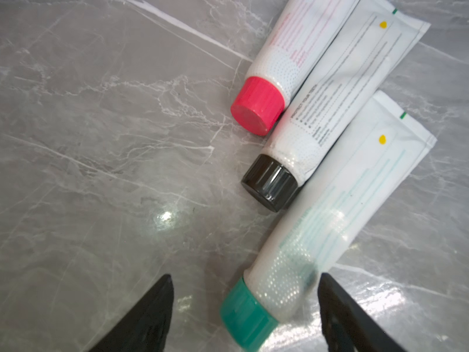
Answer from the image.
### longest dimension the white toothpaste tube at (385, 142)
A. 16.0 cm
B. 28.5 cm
A

